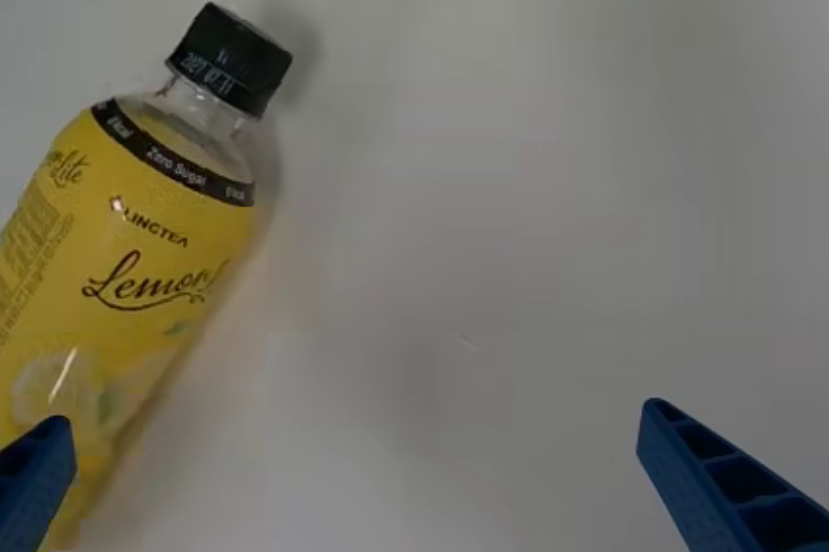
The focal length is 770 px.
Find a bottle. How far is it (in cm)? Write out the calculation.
Location: (125, 235)
Edges: (2, 230), (185, 342)
Size in pixels = √((185 − 2)² + (342 − 230)²) = 215 px
True size ≈ 6.2 cm
Distance from the camera = focal length × true size ÷ size in pixels = 770 × 6.2 ÷ 215 = 22.2 cm
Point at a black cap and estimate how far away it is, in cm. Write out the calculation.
Location: (229, 57)
Edges: (188, 33), (277, 86)
Size in pixels = √((277 − 188)² + (86 − 33)²) = 104 px
True size ≈ 2.9 cm
Distance from the camera = focal length × true size ÷ size in pixels = 770 × 2.9 ÷ 104 = 21.5 cm
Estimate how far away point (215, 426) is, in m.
0.250
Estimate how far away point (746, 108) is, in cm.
18.8
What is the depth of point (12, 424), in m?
0.214
